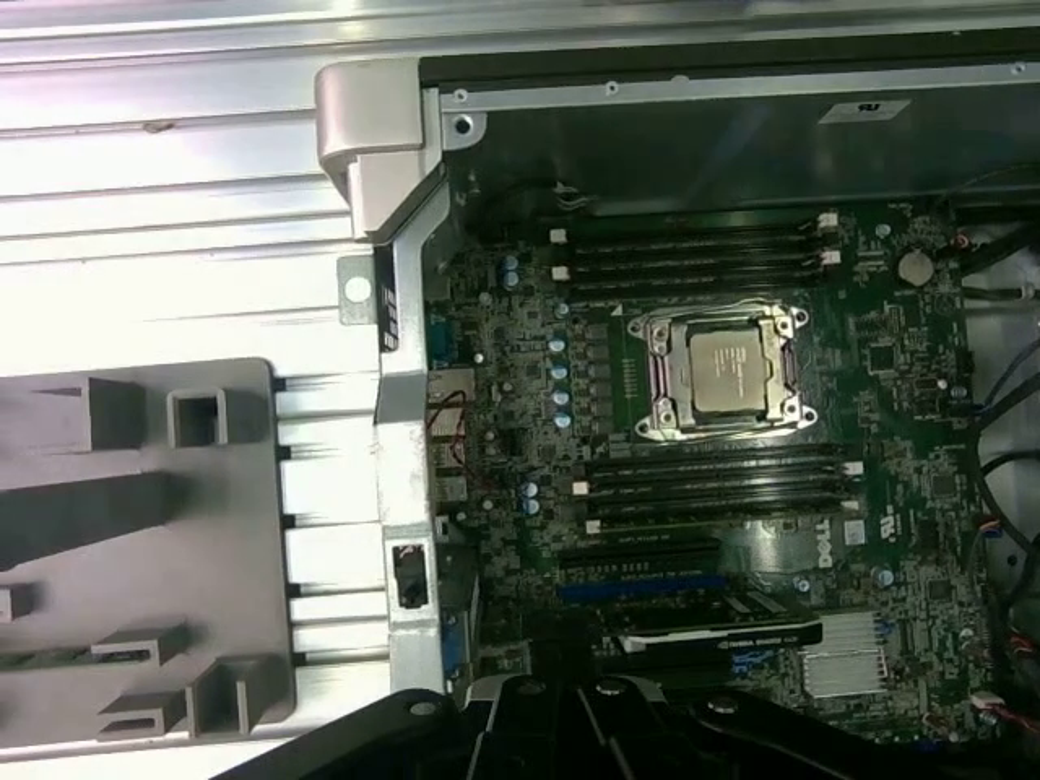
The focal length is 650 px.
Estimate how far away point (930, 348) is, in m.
0.36
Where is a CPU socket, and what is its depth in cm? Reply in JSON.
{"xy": [720, 364], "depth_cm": 35.3}
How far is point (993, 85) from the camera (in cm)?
21.7
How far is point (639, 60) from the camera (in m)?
0.21
